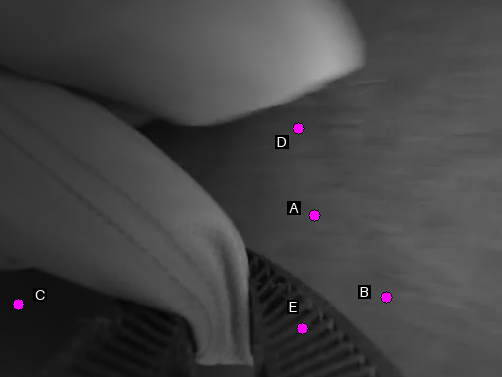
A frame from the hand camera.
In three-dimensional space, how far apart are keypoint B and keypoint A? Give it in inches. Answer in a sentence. Taking depth into account, keypoint B and keypoint A are 1.7 in apart.
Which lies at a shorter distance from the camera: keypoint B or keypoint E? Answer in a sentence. Of keypoint B and keypoint E, the lower depth value goes to keypoint E.
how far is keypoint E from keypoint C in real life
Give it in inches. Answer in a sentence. Between keypoint C and keypoint E, the distance is 5.1 in.
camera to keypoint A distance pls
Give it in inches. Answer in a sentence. The range from the camera to keypoint A is 6.7 in.
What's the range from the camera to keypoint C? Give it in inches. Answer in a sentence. Looking through the camera, keypoint C is about 7.2 in away.
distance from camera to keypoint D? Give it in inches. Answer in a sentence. Along the camera's viewing axis, keypoint D is 6.4 in out.
